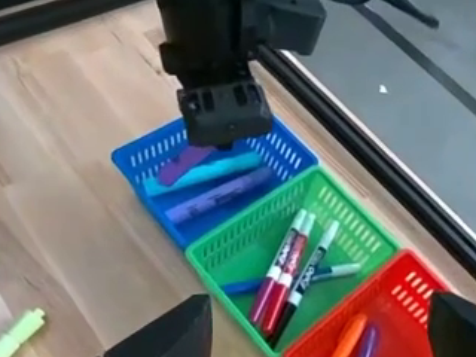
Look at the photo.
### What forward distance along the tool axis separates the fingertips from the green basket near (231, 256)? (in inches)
12.2 in

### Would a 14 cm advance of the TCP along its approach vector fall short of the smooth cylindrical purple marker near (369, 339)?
yes

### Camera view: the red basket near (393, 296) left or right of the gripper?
right

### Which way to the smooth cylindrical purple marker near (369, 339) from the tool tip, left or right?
right

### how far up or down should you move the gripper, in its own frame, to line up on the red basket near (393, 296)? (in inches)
down by 6.2 in

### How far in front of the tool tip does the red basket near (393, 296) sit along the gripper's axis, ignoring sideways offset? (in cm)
30.1 cm

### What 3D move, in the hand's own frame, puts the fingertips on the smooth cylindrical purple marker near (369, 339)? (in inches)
right by 2.6 in, down by 7.1 in, forward by 10.5 in

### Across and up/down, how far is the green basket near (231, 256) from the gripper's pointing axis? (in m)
left by 0.056 m, down by 0.121 m

